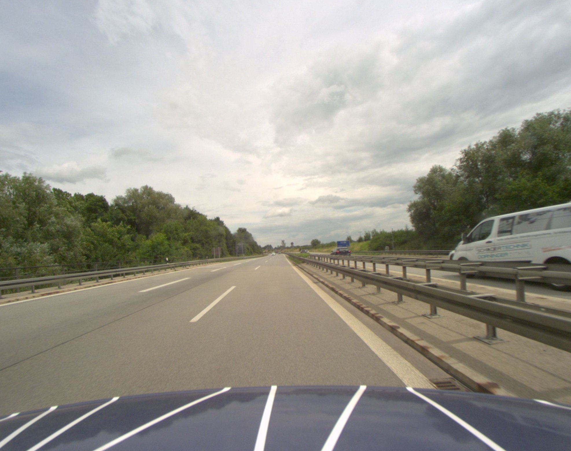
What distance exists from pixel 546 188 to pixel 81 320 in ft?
104

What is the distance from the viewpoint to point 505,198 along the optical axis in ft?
84.0

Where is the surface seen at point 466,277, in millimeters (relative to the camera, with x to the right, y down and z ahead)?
(3718, 1095, 5537)

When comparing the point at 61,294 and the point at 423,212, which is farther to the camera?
the point at 423,212

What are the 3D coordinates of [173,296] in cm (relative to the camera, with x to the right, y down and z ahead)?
(-446, 282, 994)

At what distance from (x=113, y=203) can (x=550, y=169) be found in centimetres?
6906

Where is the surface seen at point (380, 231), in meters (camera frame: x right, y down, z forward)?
(23.88, 1.98, 68.36)

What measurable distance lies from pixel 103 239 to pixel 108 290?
25205mm

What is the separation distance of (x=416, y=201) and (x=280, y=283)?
36627 millimetres

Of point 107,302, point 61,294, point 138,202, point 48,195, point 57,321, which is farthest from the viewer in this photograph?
point 138,202

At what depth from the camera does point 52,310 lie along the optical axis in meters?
7.82

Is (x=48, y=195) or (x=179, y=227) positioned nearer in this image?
(x=48, y=195)

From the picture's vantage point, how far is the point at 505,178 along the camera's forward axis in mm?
29690

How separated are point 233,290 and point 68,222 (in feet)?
96.3

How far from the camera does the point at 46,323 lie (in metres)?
6.21

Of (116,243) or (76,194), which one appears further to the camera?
(76,194)

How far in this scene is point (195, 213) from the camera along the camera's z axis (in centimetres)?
5933

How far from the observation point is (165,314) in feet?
22.9

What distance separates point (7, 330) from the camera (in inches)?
225

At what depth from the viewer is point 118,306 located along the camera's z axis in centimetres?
819

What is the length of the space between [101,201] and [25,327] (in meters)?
53.1

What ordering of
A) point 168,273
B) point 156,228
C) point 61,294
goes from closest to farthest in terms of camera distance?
1. point 61,294
2. point 168,273
3. point 156,228

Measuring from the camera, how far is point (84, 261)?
1175 inches
